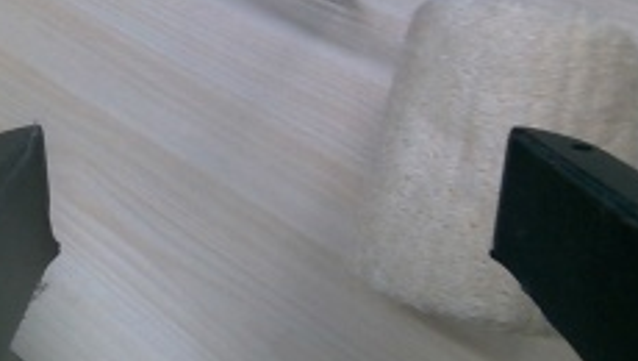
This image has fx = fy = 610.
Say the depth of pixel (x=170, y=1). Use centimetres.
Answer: ~22.9 centimetres
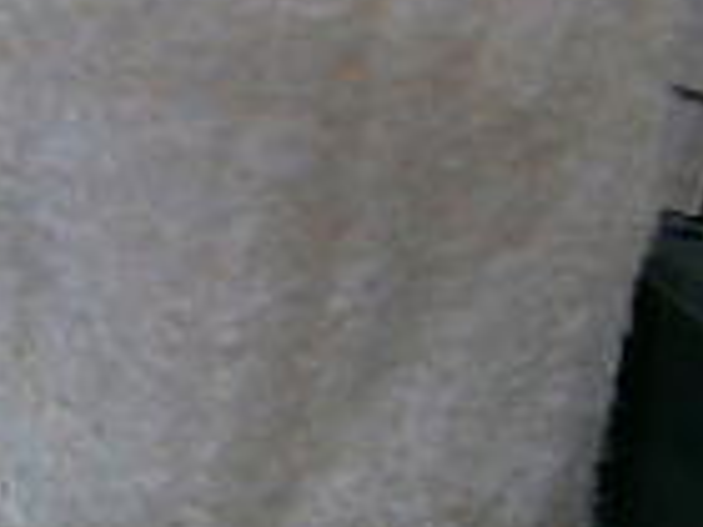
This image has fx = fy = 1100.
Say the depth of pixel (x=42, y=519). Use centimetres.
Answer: ~6.8 centimetres
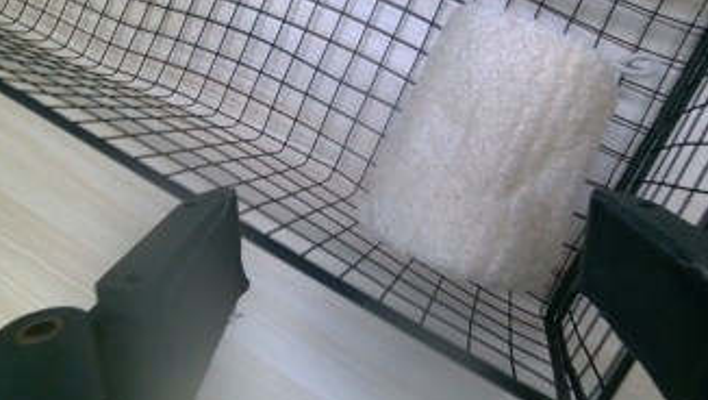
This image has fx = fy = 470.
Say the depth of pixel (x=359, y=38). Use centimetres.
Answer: ~20.5 centimetres
